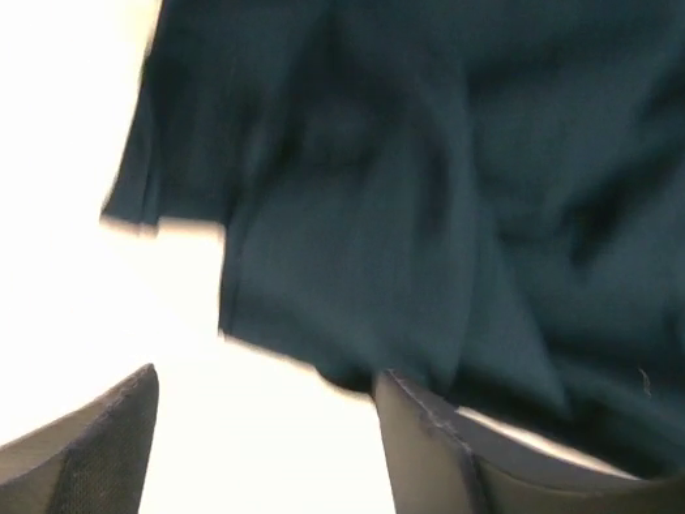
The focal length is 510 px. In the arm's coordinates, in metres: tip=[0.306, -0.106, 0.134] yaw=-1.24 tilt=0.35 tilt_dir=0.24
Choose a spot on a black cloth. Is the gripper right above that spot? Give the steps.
Black cloth: pixel (452, 196)
Spot straight below the gripper: (266, 250)
Gap right in the picture ~ 0.079 m
Gap up in the picture ~ 0.026 m
Picture right, in the arm's axes = (cos(yaw), sin(yaw)) = (cos(-1.24), sin(-1.24)) = (0.325, -0.946)
Picture up, in the arm's axes = (-sin(yaw), cos(yaw)) = (0.946, 0.325)
Move = gap right * picture right + gap up * picture up = 0.079 * (0.325, -0.946) + 0.026 * (0.946, 0.325) = (0.050, -0.066) m
New position = tip + move = (0.306, -0.106) + (0.050, -0.066) = (0.356, -0.172) m
Distance to move = sqrt(0.050**2 + (-0.066)**2) = 0.083 m
Lined up (within 0.02 m)? 0.083 >= 0.02, so no
